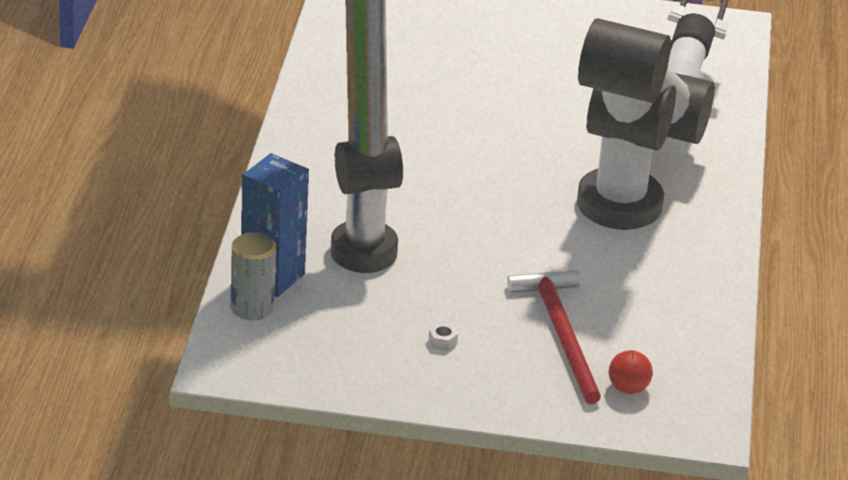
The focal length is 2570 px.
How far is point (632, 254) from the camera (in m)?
4.063
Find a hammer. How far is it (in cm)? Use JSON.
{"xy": [560, 321], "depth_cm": 387.0}
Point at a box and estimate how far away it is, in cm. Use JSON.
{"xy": [278, 213], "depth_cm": 382.8}
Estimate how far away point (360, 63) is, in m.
3.825
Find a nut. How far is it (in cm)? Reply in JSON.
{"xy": [443, 336], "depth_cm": 383.0}
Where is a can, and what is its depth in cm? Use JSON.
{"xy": [253, 276], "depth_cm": 381.5}
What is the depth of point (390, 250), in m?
3.978
